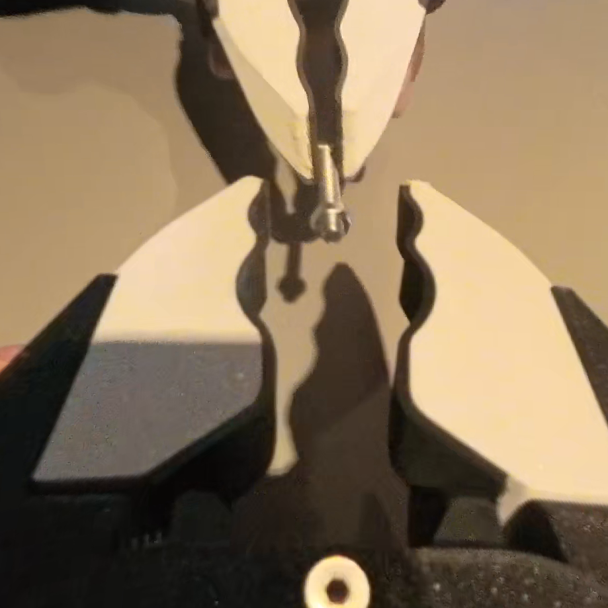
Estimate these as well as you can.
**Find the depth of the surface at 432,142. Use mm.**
About 250 mm.

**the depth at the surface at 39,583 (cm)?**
About 5.9 cm.

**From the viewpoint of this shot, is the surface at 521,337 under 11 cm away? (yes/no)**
Yes.

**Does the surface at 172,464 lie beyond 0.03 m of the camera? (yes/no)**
Yes.

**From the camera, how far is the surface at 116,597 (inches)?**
About 2.1 in.

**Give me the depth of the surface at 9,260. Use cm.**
About 21.1 cm.

